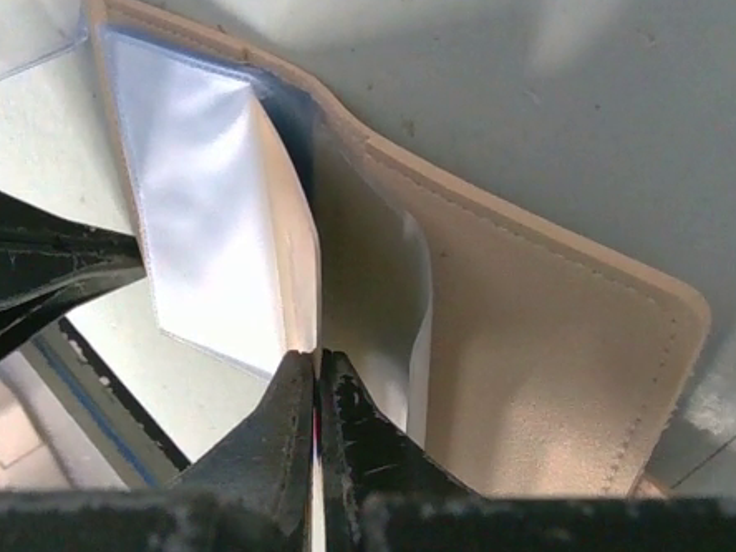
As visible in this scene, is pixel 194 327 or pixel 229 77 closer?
pixel 229 77

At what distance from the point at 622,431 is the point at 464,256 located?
3.9 centimetres

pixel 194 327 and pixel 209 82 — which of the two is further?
pixel 194 327

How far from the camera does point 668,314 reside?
10.7cm

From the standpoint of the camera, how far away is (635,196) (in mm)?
101

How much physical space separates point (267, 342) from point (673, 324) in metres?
0.112

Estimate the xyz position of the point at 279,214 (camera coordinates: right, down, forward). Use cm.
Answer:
(-1.9, -1.3, 15.4)

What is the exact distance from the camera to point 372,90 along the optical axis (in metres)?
0.126

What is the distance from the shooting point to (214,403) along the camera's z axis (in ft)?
0.894

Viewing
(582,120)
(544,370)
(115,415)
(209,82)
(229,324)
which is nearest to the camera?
(582,120)

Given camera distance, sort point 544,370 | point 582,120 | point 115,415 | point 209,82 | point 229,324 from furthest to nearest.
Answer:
point 115,415, point 229,324, point 209,82, point 544,370, point 582,120

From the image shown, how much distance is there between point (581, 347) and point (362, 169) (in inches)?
1.96

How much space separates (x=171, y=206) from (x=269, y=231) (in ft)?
0.130

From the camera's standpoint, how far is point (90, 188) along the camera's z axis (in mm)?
249

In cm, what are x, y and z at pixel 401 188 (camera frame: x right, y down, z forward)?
(0.6, -1.6, 12.9)

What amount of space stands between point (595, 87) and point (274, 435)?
0.063m

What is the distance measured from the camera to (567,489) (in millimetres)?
136

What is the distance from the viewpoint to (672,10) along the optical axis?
0.086 meters

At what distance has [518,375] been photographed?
0.430 feet

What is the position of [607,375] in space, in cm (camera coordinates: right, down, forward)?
(3.9, 1.6, 11.8)

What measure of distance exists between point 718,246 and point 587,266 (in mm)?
19

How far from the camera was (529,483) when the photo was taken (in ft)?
0.464

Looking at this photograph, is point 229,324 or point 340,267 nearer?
point 340,267
